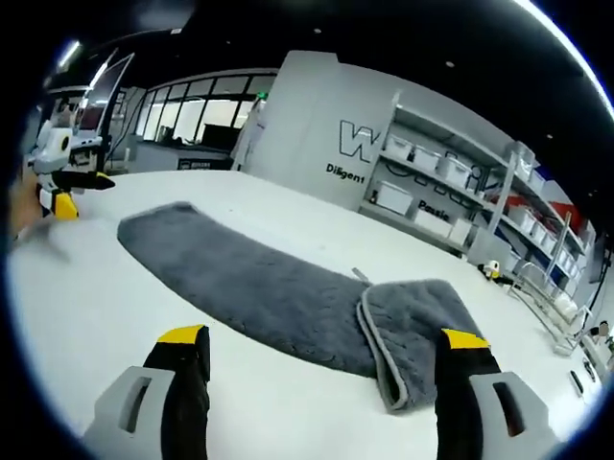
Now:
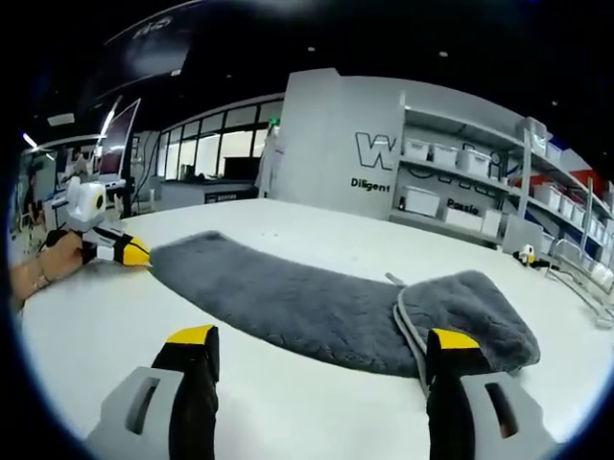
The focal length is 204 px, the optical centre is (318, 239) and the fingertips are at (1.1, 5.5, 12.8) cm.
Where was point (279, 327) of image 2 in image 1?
[242, 313]
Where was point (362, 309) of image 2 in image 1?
[326, 303]
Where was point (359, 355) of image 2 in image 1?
[320, 350]
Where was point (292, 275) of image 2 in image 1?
[259, 258]
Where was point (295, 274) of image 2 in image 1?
[262, 258]
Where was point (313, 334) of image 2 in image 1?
[275, 325]
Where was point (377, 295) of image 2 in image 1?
[343, 291]
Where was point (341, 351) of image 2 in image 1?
[302, 344]
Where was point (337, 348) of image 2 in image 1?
[298, 341]
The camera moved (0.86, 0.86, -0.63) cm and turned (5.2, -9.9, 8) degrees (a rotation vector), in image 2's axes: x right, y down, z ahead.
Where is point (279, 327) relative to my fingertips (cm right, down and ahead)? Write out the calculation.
Match in image 1: (242, 313)
Lens distortion: too large to triangulate
Depth ≈ 18.9 cm
Right of the camera ≈ -3.9 cm
Down from the camera ≈ 8.9 cm
From the fingertips = (right, down, depth) - fingertips = (-3.9, 8.9, 18.9) - (1.1, 5.5, 12.8) = (-5.0, 3.4, 6.1) cm
Between the fingers? no
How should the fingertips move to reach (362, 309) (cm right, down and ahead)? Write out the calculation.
Match in image 1: (326, 303)
Lens distortion: too large to triangulate
Depth ≈ 23.2 cm
Right of the camera ≈ 5.3 cm
Down from the camera ≈ 8.5 cm
From the fingertips = (right, down, depth) - fingertips = (5.3, 8.5, 23.2) - (1.1, 5.5, 12.8) = (4.2, 3.0, 10.4) cm
Between the fingers? no
